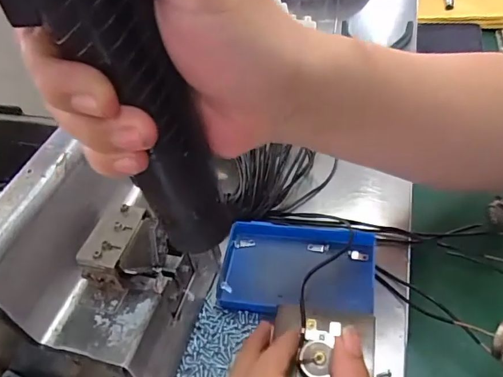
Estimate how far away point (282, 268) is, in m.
0.328
